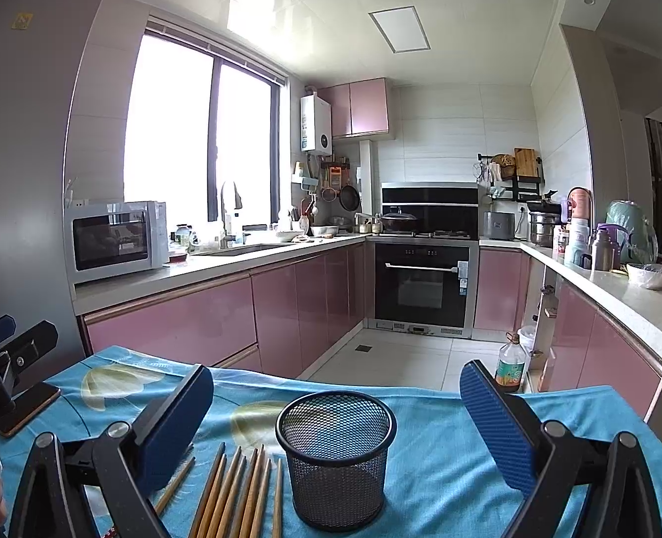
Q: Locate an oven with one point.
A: [420, 284]
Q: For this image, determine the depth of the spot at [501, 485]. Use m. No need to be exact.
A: 0.2
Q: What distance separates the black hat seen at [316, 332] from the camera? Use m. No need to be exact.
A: black hat not found
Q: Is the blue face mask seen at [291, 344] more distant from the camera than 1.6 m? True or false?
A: no blue face mask in this image
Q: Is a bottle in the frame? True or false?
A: true
